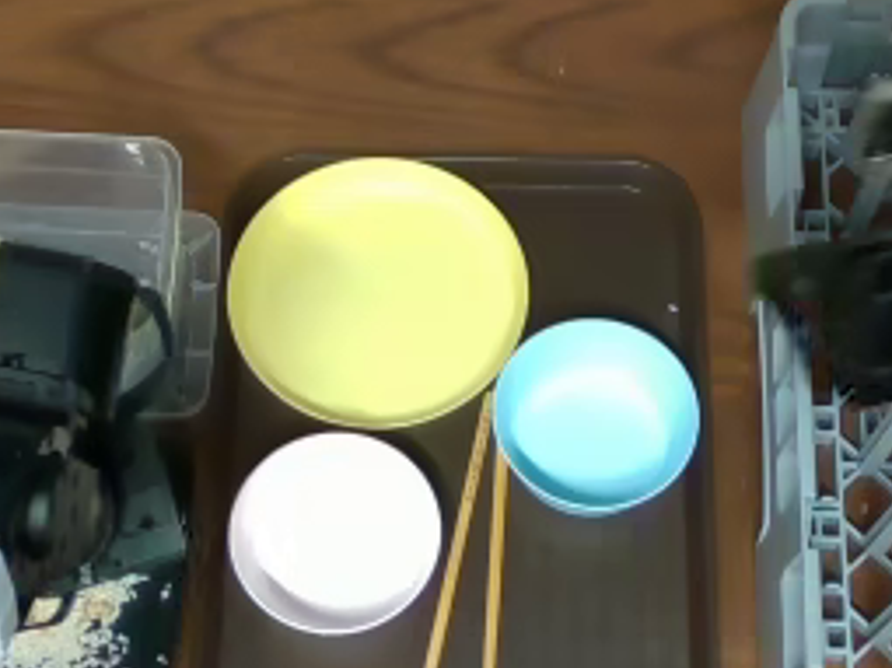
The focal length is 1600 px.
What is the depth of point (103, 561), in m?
0.715
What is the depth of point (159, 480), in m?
0.717
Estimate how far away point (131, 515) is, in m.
0.716
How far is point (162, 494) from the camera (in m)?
0.717
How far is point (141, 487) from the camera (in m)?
0.717
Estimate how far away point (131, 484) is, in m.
0.717
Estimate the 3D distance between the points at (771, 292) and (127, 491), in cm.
30.6
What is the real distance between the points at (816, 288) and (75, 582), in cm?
34.7
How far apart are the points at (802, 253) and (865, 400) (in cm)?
6.8
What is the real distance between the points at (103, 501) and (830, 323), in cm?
31.5
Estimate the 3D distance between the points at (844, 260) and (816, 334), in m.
0.041
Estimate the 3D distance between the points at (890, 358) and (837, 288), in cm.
4.0
